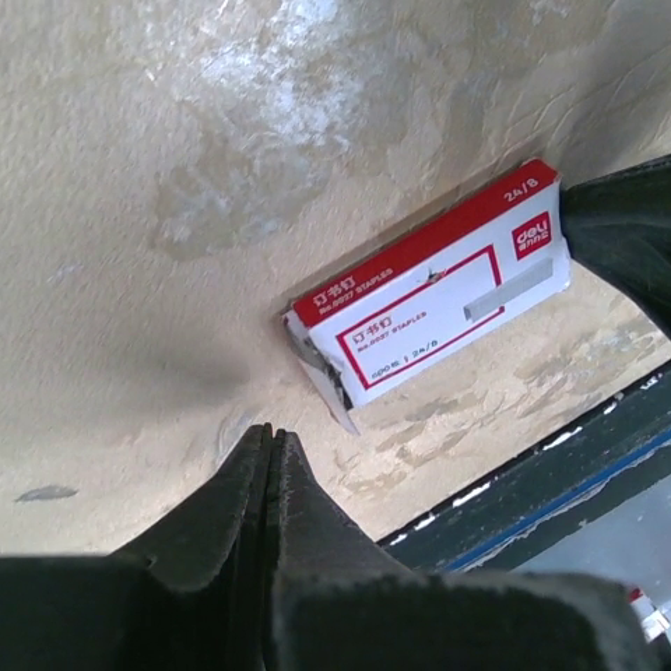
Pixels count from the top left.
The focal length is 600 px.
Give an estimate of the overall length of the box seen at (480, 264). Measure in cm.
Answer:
about 7.2 centimeters
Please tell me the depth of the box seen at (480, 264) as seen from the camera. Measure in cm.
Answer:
about 14.4 centimeters
